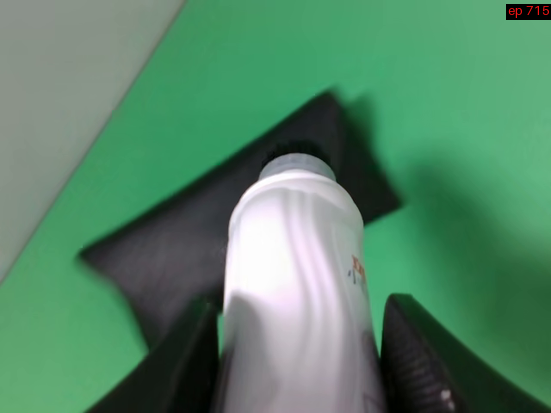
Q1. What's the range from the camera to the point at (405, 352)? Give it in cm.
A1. 8.6

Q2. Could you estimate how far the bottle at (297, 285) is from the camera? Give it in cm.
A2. 9.7

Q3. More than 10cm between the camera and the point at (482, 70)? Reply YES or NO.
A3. YES

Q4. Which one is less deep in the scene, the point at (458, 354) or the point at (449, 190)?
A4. point at (458, 354)

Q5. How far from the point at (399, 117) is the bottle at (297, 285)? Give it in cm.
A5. 15.0

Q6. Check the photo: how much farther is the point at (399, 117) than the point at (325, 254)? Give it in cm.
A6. 12.0

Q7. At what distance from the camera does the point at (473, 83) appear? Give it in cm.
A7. 20.9

